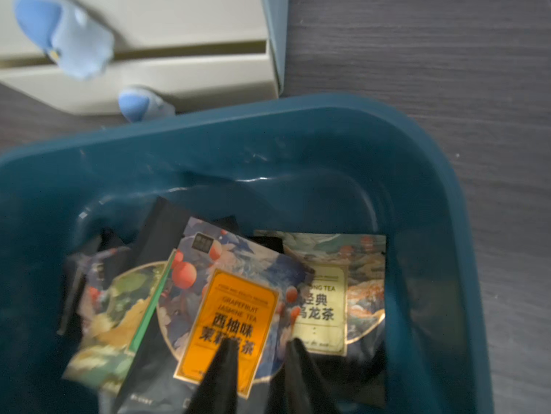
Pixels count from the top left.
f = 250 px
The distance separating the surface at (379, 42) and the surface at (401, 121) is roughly 10 centimeters.
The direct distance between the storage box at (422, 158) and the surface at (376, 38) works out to 10 centimeters.
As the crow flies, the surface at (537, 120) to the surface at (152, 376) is 24 centimeters.
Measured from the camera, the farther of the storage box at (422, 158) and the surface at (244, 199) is the surface at (244, 199).
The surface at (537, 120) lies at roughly 14 centimeters from the camera.
